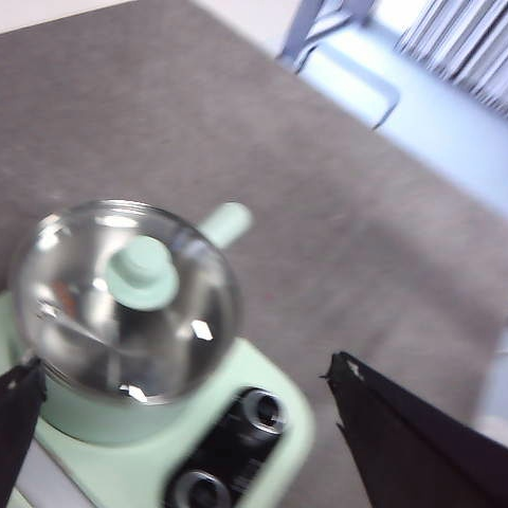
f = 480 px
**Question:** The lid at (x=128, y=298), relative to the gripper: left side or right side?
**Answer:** left

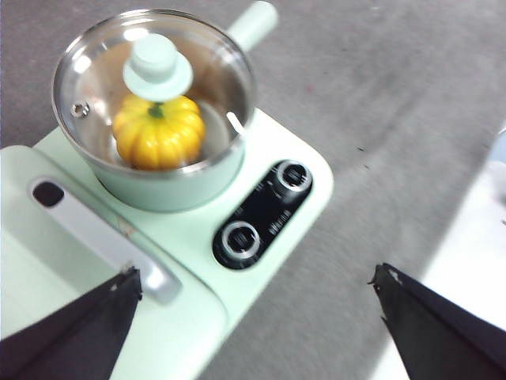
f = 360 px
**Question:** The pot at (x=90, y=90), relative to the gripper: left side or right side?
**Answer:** left

